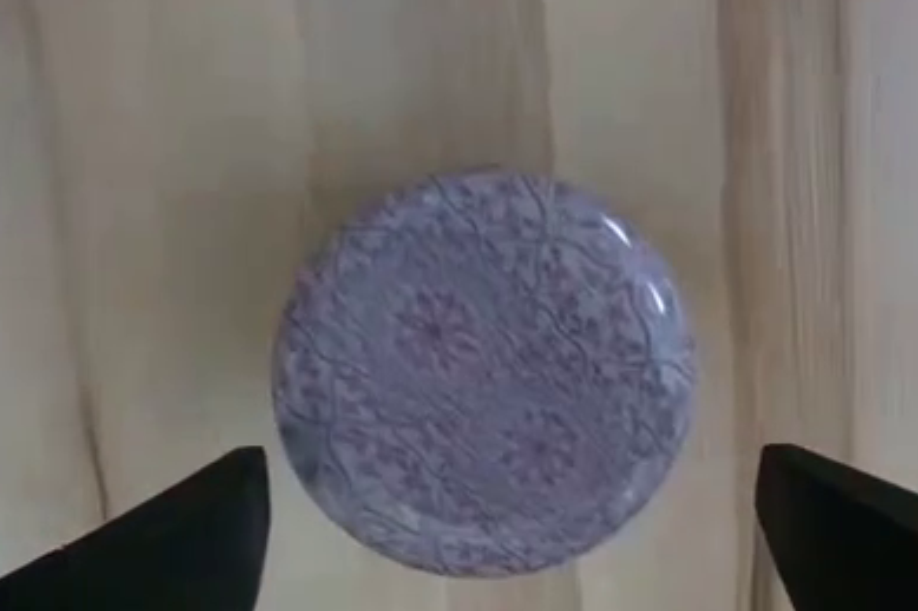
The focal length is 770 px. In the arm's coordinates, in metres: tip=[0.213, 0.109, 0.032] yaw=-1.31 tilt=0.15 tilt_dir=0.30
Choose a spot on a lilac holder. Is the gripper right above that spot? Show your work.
Lilac holder: at (482, 371)
Spot straight below the gripper: (535, 483)
Offset right in the image ≈ -0.008 m
Offset up in the image ≈ 0.017 m
Image right, in the arm's axes = (cos(yaw), sin(yaw)) = (cos(-1.31), sin(-1.31)) = (0.258, -0.966)
Image up, in the arm's axes = (-sin(yaw), cos(yaw)) = (0.966, 0.258)
Move = offset right * image right + offset up * image up = -0.008 * (0.258, -0.966) + 0.017 * (0.966, 0.258) = (0.014, 0.012) m
Goal = tip + move = (0.213, 0.109) + (0.014, 0.012) = (0.227, 0.121) m
Distance to move = sqrt(0.014^2 + 0.012^2) = 0.018 m
Lined up (within 0.02 m)? 0.018 < 0.02, so yes
